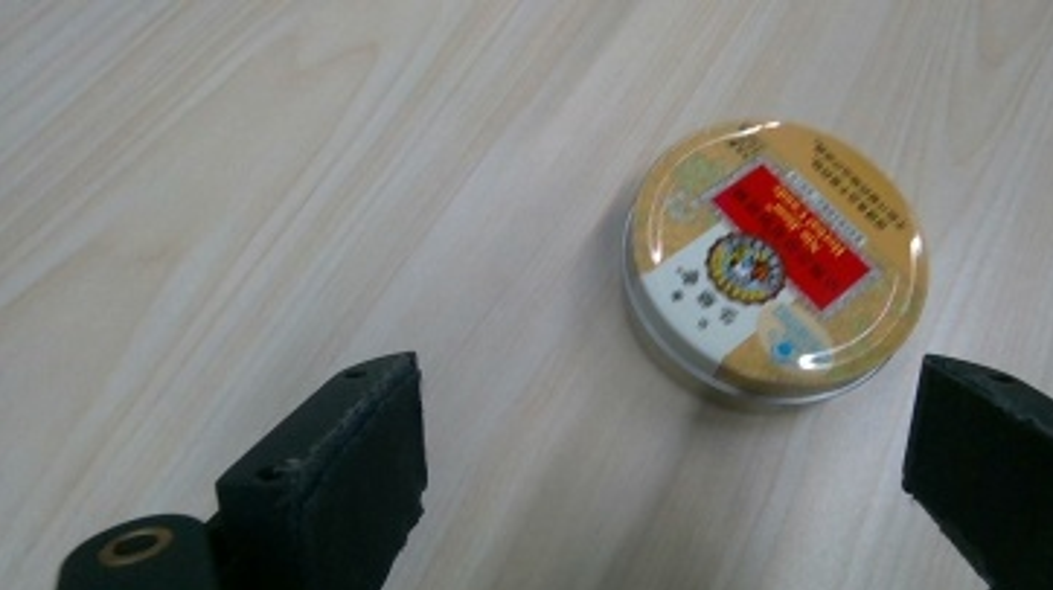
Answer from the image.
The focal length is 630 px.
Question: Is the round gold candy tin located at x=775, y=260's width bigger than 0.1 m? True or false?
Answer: False

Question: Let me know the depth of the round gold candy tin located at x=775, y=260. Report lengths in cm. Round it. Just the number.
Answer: 14

